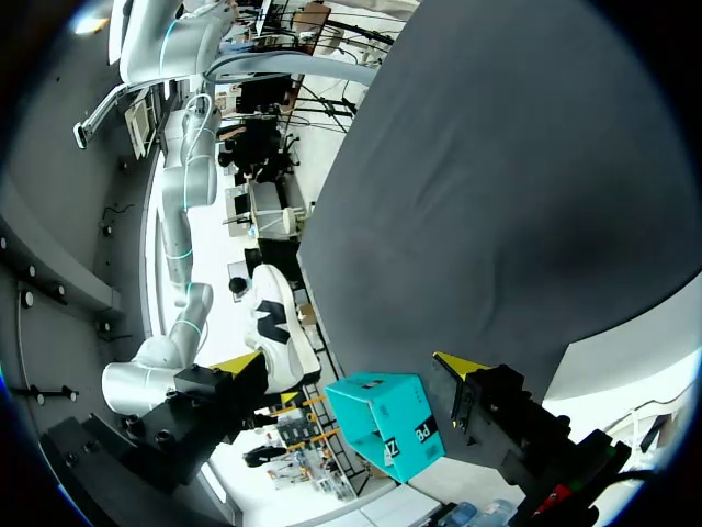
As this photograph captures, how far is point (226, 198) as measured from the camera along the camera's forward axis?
3.463 metres

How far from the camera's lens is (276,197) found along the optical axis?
3.998 metres

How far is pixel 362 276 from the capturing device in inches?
27.32

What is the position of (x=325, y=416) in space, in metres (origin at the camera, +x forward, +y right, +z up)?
(2.989, -0.364, -2.236)

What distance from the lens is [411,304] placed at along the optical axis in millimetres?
520

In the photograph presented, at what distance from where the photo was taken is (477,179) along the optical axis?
30.9 cm

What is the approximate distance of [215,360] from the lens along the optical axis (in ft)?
8.676

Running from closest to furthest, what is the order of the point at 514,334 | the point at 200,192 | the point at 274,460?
the point at 514,334
the point at 200,192
the point at 274,460

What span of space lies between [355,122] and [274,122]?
3.919 metres

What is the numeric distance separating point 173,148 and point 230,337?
4.217 metres

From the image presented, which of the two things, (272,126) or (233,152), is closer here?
(233,152)

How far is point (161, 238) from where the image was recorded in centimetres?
286.9

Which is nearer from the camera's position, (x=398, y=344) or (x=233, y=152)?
(x=398, y=344)

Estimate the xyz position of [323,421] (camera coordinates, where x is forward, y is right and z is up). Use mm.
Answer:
(2941, -395, -2293)

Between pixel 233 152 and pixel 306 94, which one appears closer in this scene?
pixel 306 94

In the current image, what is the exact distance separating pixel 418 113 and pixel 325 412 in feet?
11.997

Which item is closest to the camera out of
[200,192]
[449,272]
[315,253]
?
[449,272]

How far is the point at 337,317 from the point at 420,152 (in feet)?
2.376

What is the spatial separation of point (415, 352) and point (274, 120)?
4414mm

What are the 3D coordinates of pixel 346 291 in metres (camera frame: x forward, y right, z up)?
(0.818, -0.011, -0.080)

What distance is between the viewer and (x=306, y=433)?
2.383 m

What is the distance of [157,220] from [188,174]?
3799 mm

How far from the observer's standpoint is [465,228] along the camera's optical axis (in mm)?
355
